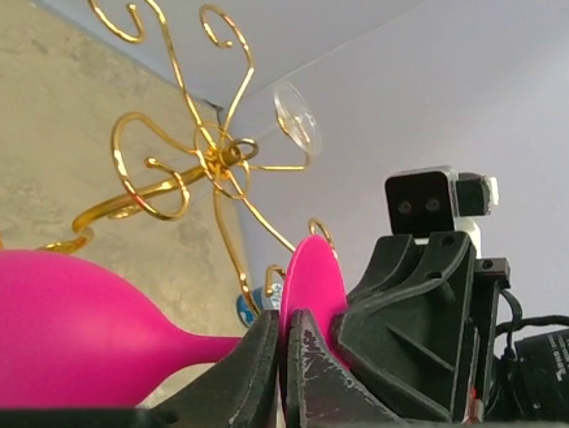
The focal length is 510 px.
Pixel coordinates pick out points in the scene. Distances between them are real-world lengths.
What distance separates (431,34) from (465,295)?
79.2 centimetres

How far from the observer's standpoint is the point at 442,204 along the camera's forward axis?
0.298 meters

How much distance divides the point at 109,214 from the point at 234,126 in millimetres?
762

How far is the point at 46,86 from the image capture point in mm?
681

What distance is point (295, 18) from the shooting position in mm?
909

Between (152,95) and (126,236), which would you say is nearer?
(126,236)

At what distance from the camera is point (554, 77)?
79.4cm

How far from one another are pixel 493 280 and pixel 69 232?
0.519 metres

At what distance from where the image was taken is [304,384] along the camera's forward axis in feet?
0.289

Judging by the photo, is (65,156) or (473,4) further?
(473,4)

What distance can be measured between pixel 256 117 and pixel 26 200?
1.853ft

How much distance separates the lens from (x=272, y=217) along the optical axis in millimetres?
997

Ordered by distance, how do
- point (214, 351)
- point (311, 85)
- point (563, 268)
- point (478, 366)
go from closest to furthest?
point (214, 351) → point (478, 366) → point (563, 268) → point (311, 85)

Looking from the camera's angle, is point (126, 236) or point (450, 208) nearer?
point (450, 208)

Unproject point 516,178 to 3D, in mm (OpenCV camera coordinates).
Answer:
(374, -56, 795)

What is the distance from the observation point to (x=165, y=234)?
77.5 centimetres

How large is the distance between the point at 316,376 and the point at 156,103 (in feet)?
2.812

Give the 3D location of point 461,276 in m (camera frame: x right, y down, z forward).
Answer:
(0.085, 0.030, 0.236)

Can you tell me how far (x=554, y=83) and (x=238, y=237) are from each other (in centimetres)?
60.3

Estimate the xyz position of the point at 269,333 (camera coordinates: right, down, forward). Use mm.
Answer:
(-3, 28, 119)

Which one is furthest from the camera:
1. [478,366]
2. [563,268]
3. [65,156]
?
[563,268]

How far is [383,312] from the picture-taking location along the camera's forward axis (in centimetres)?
19.3

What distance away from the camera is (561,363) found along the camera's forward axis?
0.273m
